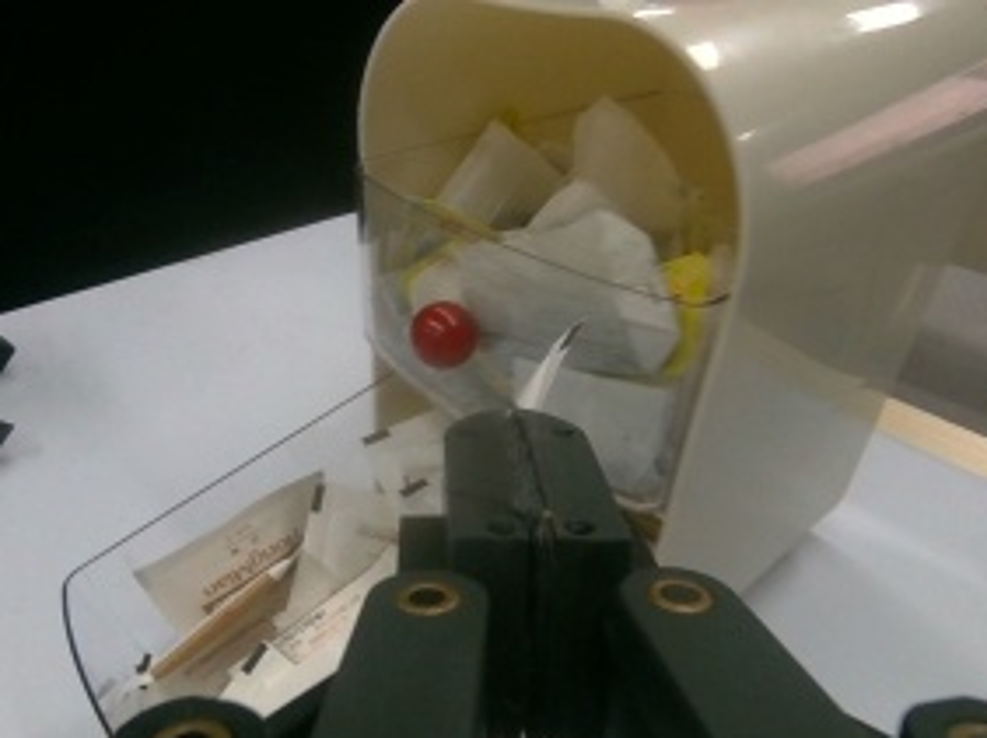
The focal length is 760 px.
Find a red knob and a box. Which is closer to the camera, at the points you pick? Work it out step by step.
Red knob: at (442, 330), depth ~ 18.9 cm
Box: at (813, 211), depth ~ 16.0 cm
Comparison: 16.0 < 18.9
Closer: box
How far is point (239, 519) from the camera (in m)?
0.250
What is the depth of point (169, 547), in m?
0.239
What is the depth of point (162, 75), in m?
0.689
